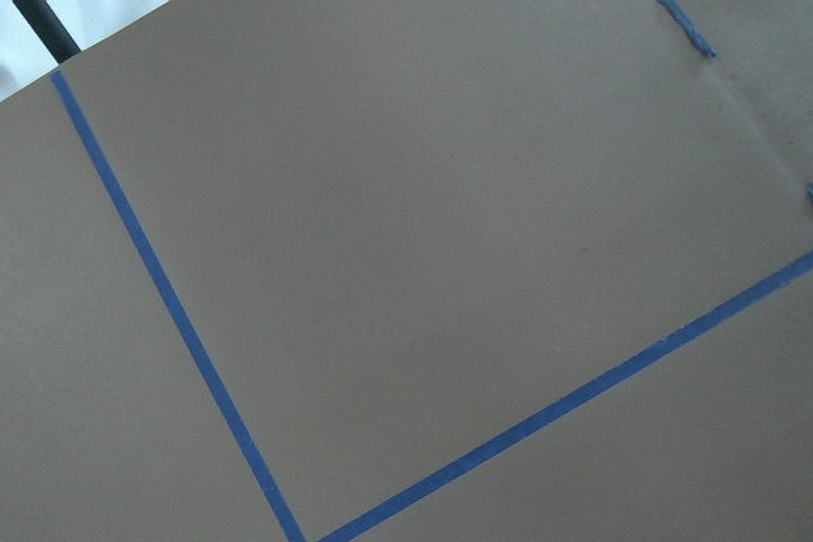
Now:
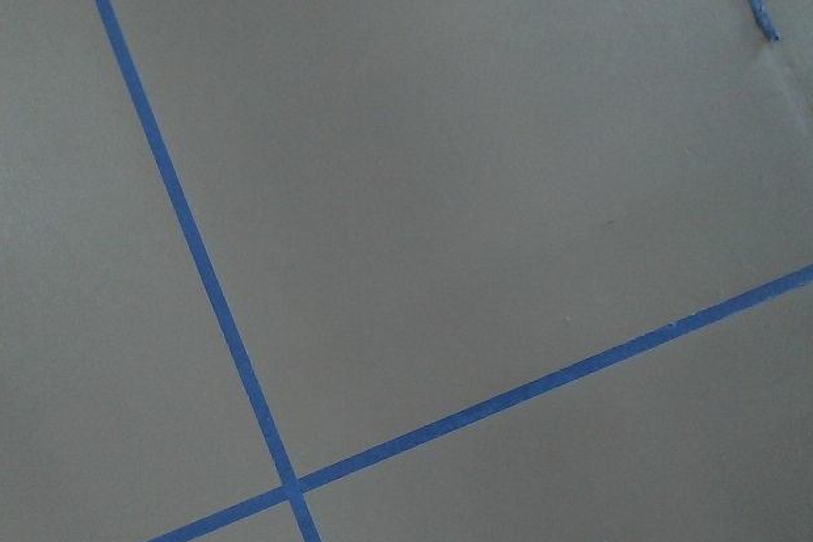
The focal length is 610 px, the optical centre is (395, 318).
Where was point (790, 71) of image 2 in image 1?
[733, 82]
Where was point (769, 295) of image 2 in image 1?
[753, 298]
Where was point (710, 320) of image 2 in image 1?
[698, 331]
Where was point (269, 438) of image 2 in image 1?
[276, 508]
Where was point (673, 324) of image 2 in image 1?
[663, 340]
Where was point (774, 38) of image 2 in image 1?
[711, 55]
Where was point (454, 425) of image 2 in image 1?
[459, 471]
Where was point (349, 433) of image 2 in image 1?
[356, 493]
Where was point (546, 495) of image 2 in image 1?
[563, 530]
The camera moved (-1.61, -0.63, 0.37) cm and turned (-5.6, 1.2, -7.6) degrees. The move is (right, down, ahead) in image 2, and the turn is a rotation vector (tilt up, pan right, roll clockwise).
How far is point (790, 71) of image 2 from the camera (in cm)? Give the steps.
Same point in image 1: (733, 82)
Lens distortion: small
Corrected for the turn = (733, 82) rotated by (5.6, -1.2, 7.6) degrees = (762, 62)
Disparity in x = 762 − 790 = -28 px
Pixels from centre = 762 − 395 = 367 px
Depth = (focal length × move right − pixels from centre × move ahead) ÷ disparity = (610 × (-1.61) − 367 × 0.37) ÷ (-28) = (-982.1 − 135.79) ÷ (-28) = -1117.89 ÷ (-28) = 39.9 cm
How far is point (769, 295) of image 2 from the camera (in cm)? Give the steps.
Same point in image 1: (753, 298)
Lens distortion: small
Corrected for the turn = (753, 298) rotated by (5.6, -1.2, 7.6) degrees = (741, 285)
Disparity in x = 741 − 769 = -28 px
Pixels from centre = 741 − 395 = 346 px
Depth = (focal length × move right − pixels from centre × move ahead) ÷ disparity = (610 × (-1.61) − 346 × 0.37) ÷ (-28) = (-982.1 − 128.02) ÷ (-28) = -1110.12 ÷ (-28) = 39.6 cm
